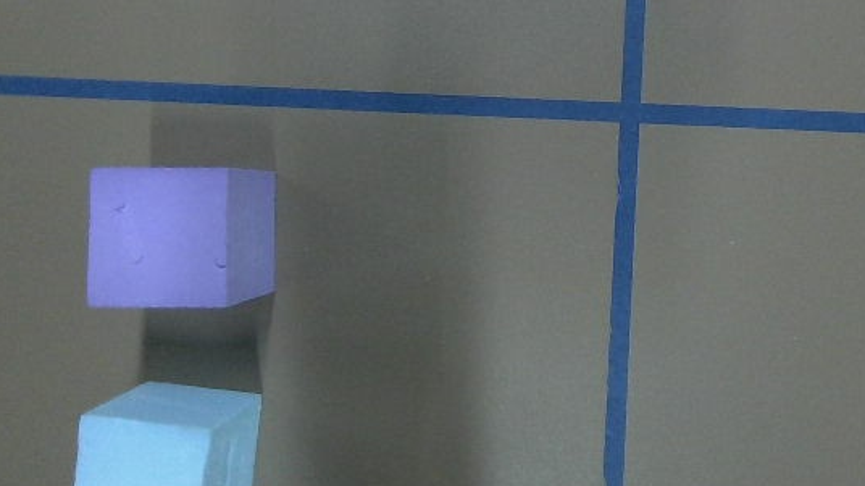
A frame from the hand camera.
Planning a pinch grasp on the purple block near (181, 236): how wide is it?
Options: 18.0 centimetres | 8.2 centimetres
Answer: 8.2 centimetres
